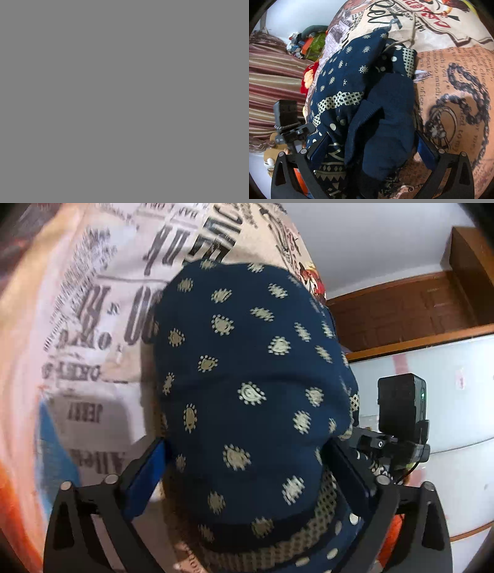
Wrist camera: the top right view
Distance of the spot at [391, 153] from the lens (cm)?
It's 7.8 centimeters away.
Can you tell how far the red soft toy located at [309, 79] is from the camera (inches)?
Approximately 21.9 inches.
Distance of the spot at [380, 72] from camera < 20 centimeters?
Yes.
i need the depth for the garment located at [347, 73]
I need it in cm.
Depth: 10.3 centimeters.
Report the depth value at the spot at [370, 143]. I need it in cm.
Maybe 8.8 centimeters.
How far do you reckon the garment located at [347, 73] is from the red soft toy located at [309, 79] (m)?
Around 0.642 meters, point to point.
